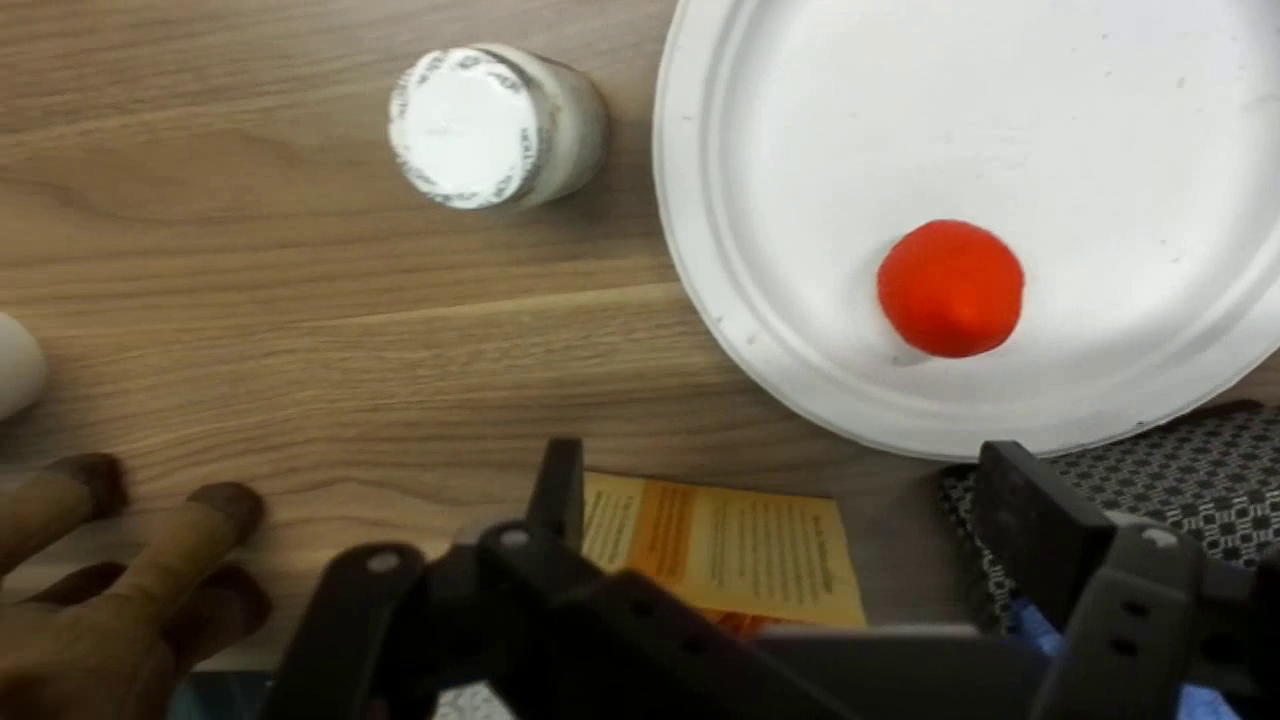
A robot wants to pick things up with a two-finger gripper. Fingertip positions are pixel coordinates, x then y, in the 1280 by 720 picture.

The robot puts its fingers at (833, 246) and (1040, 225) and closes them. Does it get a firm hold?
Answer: Yes

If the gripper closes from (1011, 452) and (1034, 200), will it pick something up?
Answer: No

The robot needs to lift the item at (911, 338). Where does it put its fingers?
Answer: [[866, 348], [1013, 208]]

